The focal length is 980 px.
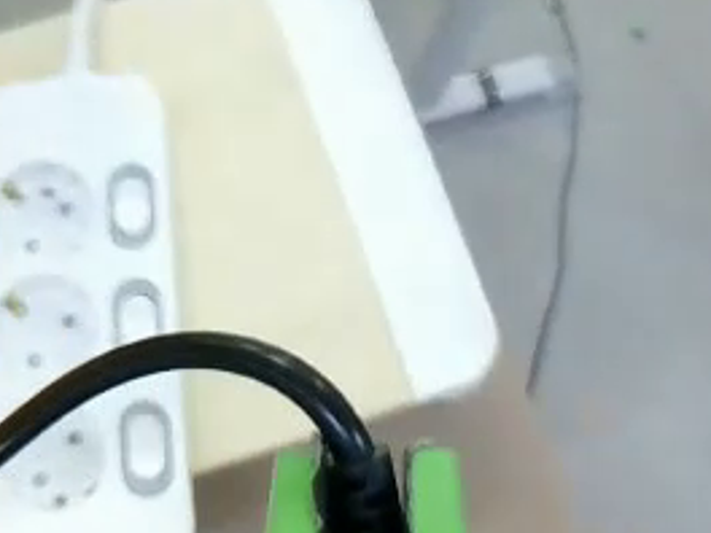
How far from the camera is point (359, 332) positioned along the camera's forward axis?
1.217 feet

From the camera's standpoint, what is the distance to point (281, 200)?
0.381 metres

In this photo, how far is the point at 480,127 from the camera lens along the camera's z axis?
1446mm

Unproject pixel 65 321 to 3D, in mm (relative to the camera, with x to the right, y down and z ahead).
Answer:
(-98, 19, 321)

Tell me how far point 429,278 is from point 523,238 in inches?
41.47

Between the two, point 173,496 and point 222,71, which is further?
point 222,71

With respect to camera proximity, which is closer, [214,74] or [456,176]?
[214,74]

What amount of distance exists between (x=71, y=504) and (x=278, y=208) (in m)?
0.141

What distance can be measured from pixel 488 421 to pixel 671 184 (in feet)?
3.741

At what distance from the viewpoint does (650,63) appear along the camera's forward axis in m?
1.513

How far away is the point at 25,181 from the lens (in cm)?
33.3

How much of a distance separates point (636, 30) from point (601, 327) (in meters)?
0.502

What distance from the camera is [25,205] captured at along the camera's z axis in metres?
0.331

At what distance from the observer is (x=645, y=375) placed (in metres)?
1.376

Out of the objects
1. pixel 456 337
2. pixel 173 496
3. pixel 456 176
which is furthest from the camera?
pixel 456 176

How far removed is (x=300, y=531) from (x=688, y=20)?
1.597 m

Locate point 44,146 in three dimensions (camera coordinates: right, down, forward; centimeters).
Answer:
(-11.1, -4.2, 33.5)

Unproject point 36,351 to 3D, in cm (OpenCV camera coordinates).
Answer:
(-10.8, 2.9, 31.8)

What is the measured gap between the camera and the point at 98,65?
1.260 feet

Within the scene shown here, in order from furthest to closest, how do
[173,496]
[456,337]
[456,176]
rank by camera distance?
[456,176], [456,337], [173,496]

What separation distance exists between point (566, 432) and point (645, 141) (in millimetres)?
472

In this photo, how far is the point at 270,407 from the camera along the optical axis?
0.361 m
